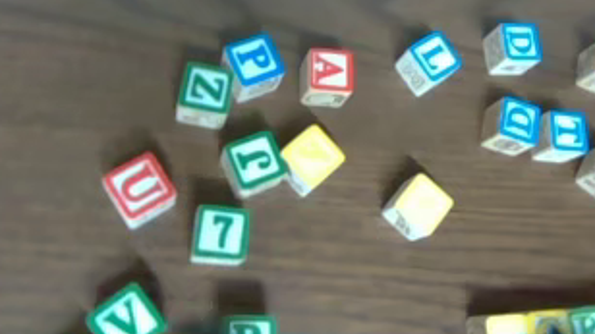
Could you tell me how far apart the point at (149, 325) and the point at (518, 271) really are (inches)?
9.8 in
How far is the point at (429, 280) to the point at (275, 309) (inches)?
4.1 in
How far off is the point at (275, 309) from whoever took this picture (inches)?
15.7 in
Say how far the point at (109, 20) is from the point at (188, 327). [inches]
7.9 in
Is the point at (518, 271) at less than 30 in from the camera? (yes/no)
yes
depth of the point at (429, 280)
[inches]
16.6 in
